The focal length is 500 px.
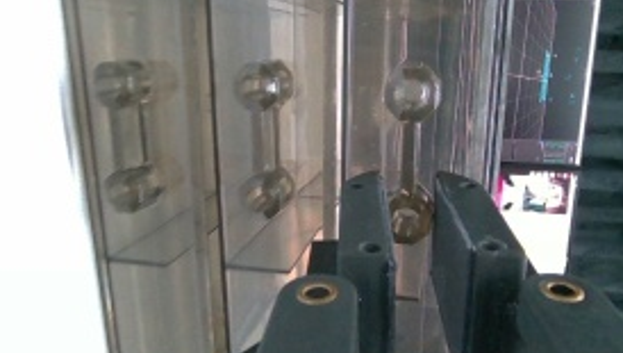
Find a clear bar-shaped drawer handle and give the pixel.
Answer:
(412, 140)

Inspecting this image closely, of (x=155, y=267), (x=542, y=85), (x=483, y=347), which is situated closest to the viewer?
(x=483, y=347)

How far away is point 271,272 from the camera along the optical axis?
0.393ft

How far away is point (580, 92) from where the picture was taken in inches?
53.73

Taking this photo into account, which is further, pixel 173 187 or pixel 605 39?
pixel 605 39

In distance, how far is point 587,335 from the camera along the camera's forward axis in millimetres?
56

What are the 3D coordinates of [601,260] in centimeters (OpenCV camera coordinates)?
(107.7, 31.3, 172.5)

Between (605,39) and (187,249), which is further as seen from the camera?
(605,39)

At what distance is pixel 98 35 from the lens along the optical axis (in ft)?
0.405

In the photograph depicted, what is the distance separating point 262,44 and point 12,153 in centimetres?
6.0

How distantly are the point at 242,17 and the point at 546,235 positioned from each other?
159.6 centimetres

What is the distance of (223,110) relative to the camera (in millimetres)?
121

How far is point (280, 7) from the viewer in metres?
0.115

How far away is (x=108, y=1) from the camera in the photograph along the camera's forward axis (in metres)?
0.121

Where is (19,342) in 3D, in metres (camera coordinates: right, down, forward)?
(-0.067, 0.039, 0.122)

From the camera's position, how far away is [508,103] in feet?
4.670

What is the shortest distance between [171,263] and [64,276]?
2.6cm

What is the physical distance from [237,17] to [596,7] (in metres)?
1.498
